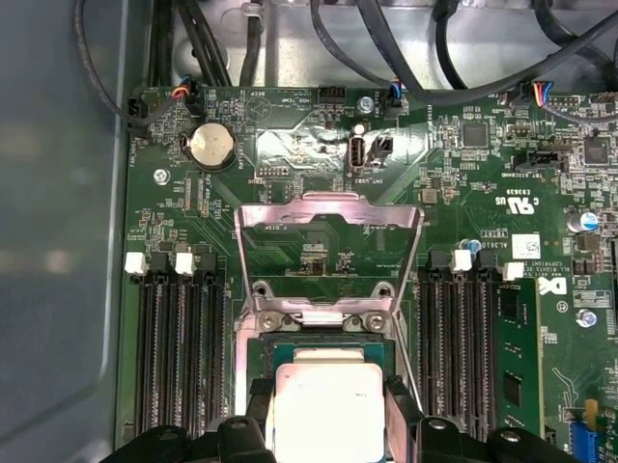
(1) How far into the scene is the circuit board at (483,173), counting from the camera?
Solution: Around 179 mm.
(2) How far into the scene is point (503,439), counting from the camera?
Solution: Around 98 mm.
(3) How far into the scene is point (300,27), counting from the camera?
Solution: Around 198 mm.
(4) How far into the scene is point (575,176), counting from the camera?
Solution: Around 179 mm.
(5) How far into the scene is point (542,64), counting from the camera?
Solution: Around 171 mm.
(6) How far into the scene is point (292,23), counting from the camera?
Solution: Around 198 mm.
